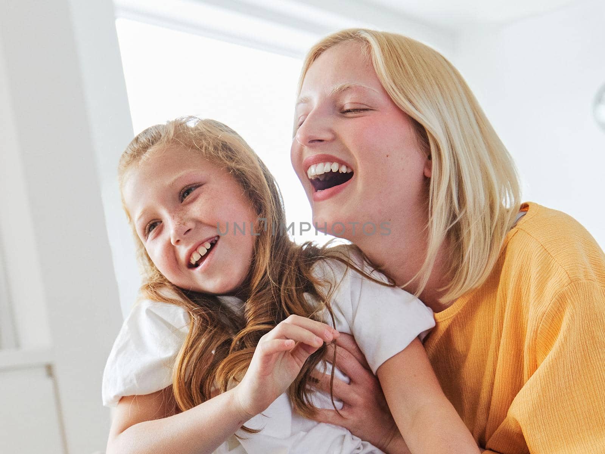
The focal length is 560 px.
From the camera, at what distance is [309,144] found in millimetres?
942

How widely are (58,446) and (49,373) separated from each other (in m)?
0.16

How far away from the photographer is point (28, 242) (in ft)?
4.25

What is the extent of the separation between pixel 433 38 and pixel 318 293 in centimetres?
192

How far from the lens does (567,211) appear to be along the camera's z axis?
244 cm

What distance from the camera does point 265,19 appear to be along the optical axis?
1.93 meters

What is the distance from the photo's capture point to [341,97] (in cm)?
96

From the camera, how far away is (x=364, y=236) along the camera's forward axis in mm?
964

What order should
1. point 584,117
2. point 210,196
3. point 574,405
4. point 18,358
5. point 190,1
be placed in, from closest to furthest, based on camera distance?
1. point 574,405
2. point 210,196
3. point 18,358
4. point 190,1
5. point 584,117

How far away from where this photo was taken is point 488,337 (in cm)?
92

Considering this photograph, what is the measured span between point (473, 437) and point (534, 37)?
207 cm

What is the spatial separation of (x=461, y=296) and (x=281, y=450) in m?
0.38

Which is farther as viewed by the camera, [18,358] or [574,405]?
[18,358]

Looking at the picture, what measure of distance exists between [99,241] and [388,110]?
2.60ft

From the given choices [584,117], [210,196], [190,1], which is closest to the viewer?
[210,196]

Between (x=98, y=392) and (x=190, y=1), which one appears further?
(x=190, y=1)

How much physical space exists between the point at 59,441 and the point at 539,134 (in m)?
2.18

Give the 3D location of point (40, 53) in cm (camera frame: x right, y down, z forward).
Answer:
(-62, -41, 133)

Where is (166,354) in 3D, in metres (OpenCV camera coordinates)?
(-0.20, 0.19, 0.82)

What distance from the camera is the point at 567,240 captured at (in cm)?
85

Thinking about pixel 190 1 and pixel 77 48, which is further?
pixel 190 1

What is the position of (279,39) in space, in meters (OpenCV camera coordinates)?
(-0.08, -0.68, 2.06)

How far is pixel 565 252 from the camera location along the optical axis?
822 mm
